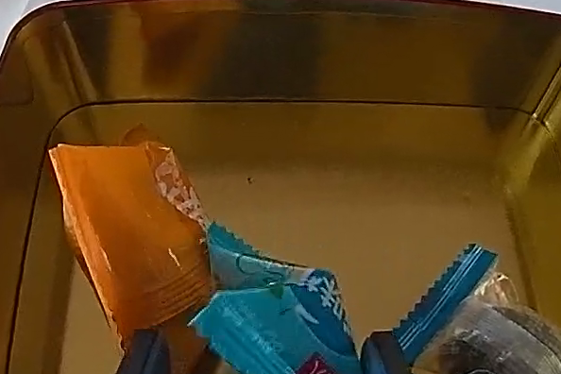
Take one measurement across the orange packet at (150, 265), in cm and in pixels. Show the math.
Actual size ≈ 5.5 cm
Edges: (104, 145), (191, 369)
Apparent size = sqrt((191 - 104)^2 + (369 - 145)^2) = 240 px
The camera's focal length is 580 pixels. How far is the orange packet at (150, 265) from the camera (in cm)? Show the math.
Depth = focal length * actual size / apparent size = 580 * 5.5 / 240 = 13.3 cm
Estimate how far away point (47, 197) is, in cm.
17.2
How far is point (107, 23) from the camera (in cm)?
15.6
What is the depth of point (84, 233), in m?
0.12
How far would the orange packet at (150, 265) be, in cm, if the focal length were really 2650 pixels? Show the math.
Depth = focal length * actual size / apparent size = 2650 * 5.5 / 240 = 60.7 cm
